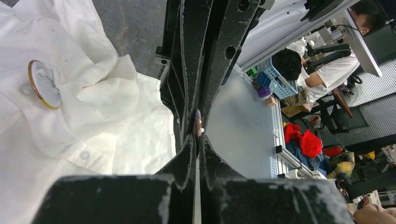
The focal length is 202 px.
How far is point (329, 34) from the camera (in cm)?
85.7
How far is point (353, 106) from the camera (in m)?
4.030
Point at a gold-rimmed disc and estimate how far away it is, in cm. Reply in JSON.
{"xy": [44, 84], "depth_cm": 16.5}
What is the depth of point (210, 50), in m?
0.154
